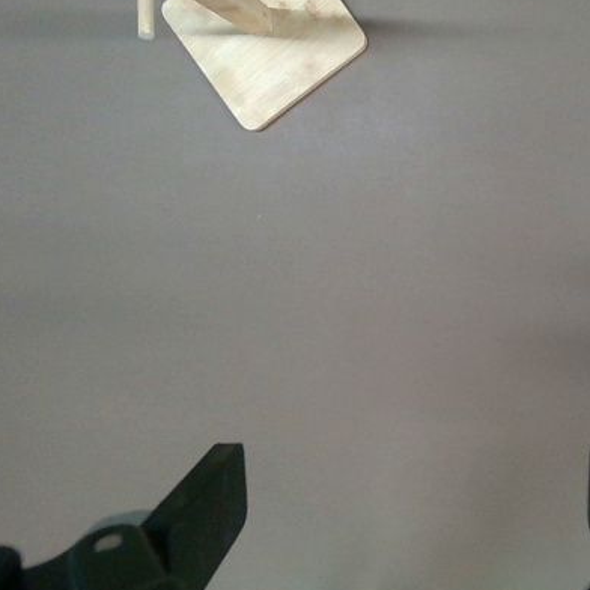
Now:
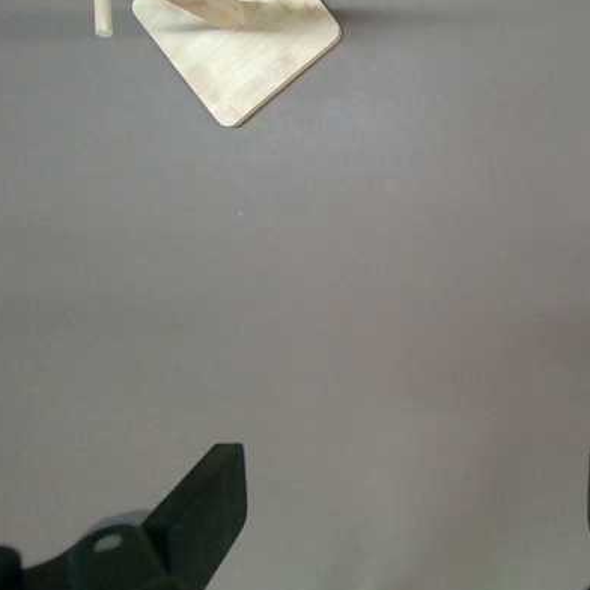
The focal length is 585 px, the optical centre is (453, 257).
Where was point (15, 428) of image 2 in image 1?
[24, 421]
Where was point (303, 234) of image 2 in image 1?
[320, 238]
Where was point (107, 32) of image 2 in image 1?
[149, 34]
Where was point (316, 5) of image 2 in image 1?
[344, 14]
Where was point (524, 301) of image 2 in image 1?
[537, 313]
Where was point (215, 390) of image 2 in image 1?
[226, 391]
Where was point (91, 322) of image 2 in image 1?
[104, 319]
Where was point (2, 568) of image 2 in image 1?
on the gripper
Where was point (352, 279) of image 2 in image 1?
[367, 285]
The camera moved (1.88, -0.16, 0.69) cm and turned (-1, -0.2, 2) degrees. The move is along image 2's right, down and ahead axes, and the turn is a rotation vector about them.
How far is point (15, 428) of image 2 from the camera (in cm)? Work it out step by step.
Match in image 1: (24, 421)
Lens distortion: small
Corrected for the turn = (24, 421) rotated by (1, 0.2, -2) degrees = (35, 424)
Disparity in x = 35 - 15 = 20 px
Pixels from centre = 35 - 453 = -418 px
Depth = (focal length · move right - pixels from centre · move ahead) / disparity = (585 · 1.88 - (-418) · 0.69) / 20 = (1099.8 - (-288.42)) / 20 = 1388.22 / 20 = 69.4 cm
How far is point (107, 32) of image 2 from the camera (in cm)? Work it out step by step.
Match in image 1: (149, 34)
Lens distortion: small
Corrected for the turn = (149, 34) rotated by (1, 0.2, -2) degrees = (142, 33)
Disparity in x = 142 - 107 = 35 px
Pixels from centre = 142 - 453 = -311 px
Depth = (focal length · move right - pixels from centre · move ahead) / disparity = (585 · 1.88 - (-311) · 0.69) / 35 = (1099.8 - (-214.59)) / 35 = 1314.39 / 35 = 37.6 cm
